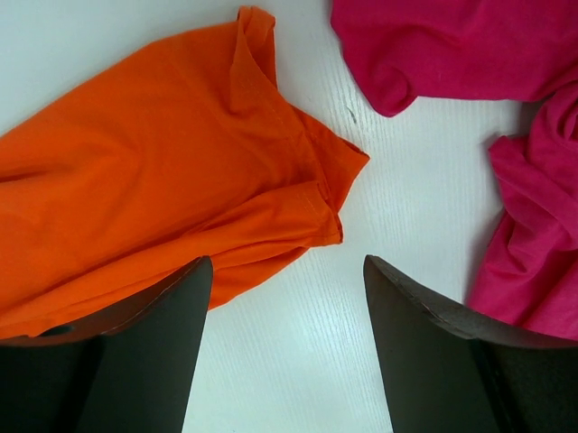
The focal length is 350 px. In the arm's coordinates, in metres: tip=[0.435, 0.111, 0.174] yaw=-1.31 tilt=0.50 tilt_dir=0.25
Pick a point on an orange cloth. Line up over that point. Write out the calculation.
Orange cloth: at (177, 158)
Going straight down, the gripper lands at: (288, 176)
Gap right in the image ≈ -0.091 m
Gap up in the image ≈ 0.014 m
Image right, in the arm's axes = (cos(yaw), sin(yaw)) = (cos(-1.31), sin(-1.31)) = (0.258, -0.966)
Image up, in the arm's axes = (-sin(yaw), cos(yaw)) = (0.966, 0.258)
Move = gap right × image right + gap up × image up = -0.091 × (0.258, -0.966) + 0.014 × (0.966, 0.258) = (-0.010, 0.092) m
New position = tip + move = (0.435, 0.111) + (-0.010, 0.092) = (0.425, 0.203) m
Length of the move = √((-0.010)² + 0.092²) = 0.093 m
Lined up before moving (within 0.02 m)? 0.093 ≥ 0.02, so no
